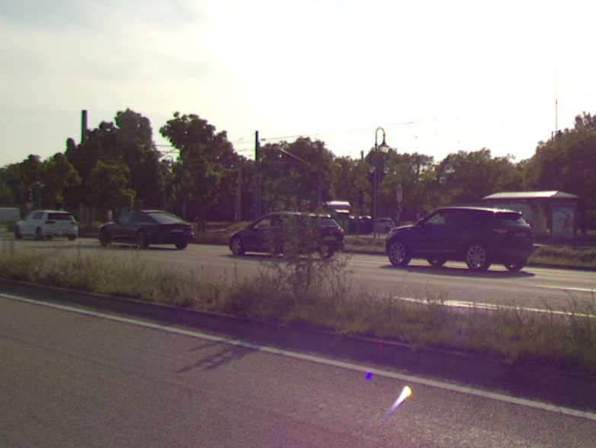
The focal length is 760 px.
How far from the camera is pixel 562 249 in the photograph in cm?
2618

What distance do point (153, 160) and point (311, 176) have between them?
1975cm

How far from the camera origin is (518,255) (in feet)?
60.4

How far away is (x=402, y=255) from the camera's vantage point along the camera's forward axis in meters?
20.4

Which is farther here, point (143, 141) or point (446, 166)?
point (446, 166)

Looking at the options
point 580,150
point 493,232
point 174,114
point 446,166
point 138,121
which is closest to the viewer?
point 493,232

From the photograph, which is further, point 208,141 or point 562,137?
point 562,137

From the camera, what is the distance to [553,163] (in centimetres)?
4935

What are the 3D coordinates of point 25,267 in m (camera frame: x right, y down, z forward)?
(-4.57, 0.69, 13.79)

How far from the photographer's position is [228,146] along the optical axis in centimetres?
4136

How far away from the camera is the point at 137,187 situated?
184 feet

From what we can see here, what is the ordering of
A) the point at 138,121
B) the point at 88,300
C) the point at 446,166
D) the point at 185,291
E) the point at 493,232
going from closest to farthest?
the point at 185,291, the point at 88,300, the point at 493,232, the point at 138,121, the point at 446,166

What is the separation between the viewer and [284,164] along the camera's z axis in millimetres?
73299

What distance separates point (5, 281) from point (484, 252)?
10585mm

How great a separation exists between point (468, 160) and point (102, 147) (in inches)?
1445

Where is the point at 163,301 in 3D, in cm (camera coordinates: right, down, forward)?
(-171, 97, 1036)

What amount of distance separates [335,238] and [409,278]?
8.42 m

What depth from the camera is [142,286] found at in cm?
1111

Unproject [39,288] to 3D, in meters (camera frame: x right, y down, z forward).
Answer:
(-4.02, 0.98, 12.78)

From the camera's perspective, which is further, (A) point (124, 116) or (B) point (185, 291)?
(A) point (124, 116)

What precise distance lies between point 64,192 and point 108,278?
56.7 metres

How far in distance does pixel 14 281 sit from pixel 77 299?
2368 mm

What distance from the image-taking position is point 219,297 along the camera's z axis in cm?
1006
